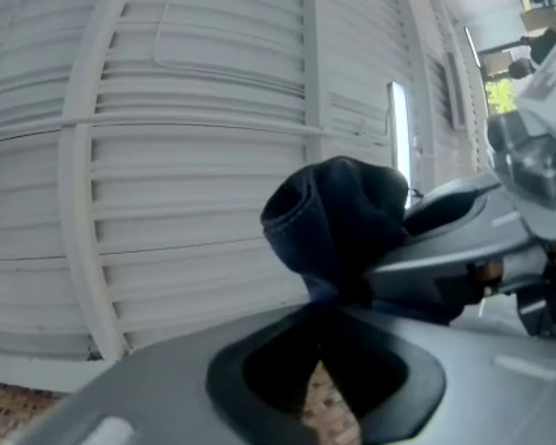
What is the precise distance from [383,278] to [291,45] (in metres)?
1.67

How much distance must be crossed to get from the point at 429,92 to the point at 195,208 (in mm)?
2598

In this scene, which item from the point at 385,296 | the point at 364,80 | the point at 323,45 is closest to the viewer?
the point at 385,296

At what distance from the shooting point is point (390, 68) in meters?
1.51

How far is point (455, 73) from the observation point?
65.46 inches

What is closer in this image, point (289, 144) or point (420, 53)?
point (289, 144)

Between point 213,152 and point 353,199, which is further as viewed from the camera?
point 213,152

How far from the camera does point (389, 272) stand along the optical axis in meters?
0.09

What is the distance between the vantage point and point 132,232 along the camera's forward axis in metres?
0.97

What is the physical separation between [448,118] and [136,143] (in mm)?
3611

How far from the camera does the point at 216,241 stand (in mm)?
1152

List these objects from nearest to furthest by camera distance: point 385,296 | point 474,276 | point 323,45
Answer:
point 474,276 → point 385,296 → point 323,45

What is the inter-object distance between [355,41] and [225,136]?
1531 millimetres

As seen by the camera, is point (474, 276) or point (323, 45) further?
point (323, 45)

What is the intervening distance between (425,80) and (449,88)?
0.89 metres

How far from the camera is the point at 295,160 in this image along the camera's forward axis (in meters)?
1.28

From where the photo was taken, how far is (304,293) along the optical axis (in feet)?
4.69

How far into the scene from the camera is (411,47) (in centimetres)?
154.9

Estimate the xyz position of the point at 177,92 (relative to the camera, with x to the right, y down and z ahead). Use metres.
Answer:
(-0.588, -0.713, 0.946)

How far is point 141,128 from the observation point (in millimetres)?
918

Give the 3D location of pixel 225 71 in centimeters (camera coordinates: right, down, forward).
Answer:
(-34.7, -90.5, 101.5)

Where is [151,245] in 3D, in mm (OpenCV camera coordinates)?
(-695, 130, 1019)

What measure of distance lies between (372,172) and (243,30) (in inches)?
61.05
